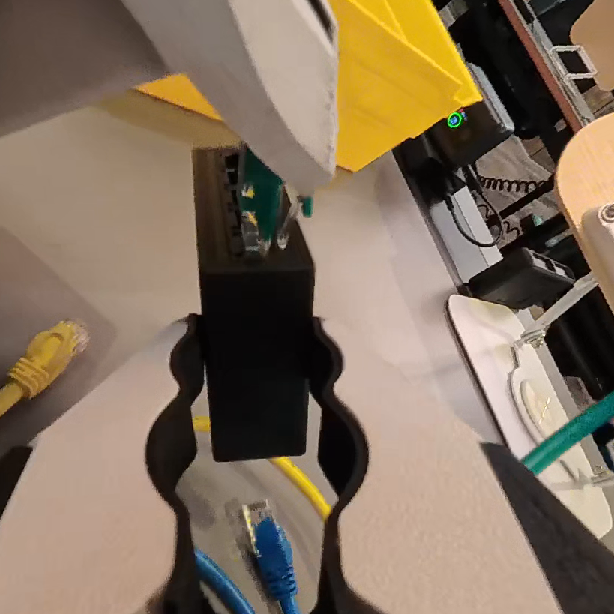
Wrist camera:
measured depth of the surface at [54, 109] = 9 cm.
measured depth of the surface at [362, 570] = 7 cm.
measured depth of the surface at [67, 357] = 20 cm.
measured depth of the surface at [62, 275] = 23 cm.
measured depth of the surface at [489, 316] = 57 cm.
